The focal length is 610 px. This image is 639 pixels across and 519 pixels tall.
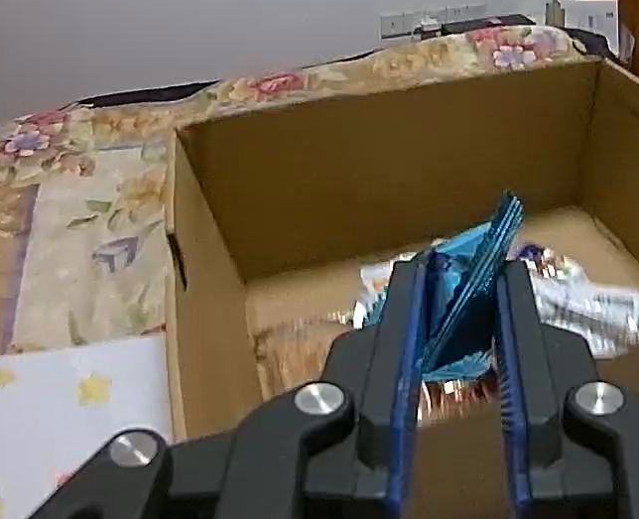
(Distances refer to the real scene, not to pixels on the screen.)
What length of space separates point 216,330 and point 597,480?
0.789ft

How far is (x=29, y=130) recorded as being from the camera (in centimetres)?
116.8

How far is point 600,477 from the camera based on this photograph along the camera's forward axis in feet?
0.24

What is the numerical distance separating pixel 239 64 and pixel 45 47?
69.8 centimetres

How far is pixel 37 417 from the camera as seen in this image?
351 millimetres

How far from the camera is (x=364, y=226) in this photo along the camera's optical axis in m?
0.42

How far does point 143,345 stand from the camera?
393mm

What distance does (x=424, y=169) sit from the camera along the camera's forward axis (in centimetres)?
40.5

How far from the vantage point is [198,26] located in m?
1.91

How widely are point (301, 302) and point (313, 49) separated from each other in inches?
70.87

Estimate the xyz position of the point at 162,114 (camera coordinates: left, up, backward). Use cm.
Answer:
(34.1, 28.8, -124.1)

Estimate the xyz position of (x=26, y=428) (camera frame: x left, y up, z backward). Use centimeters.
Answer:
(18.7, -11.3, -34.4)

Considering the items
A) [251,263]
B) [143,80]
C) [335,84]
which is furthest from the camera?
[143,80]

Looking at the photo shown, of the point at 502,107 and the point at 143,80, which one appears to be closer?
the point at 502,107

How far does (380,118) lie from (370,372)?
0.31m

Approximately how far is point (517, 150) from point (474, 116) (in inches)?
1.85

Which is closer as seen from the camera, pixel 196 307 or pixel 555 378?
pixel 555 378

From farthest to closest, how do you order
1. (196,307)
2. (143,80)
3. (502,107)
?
(143,80) > (502,107) > (196,307)

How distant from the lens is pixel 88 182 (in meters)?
1.05

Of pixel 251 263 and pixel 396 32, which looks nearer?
pixel 251 263

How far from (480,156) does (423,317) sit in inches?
12.74

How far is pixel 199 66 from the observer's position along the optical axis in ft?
6.57

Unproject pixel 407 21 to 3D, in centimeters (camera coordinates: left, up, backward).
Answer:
(-29.9, 84.4, -203.9)
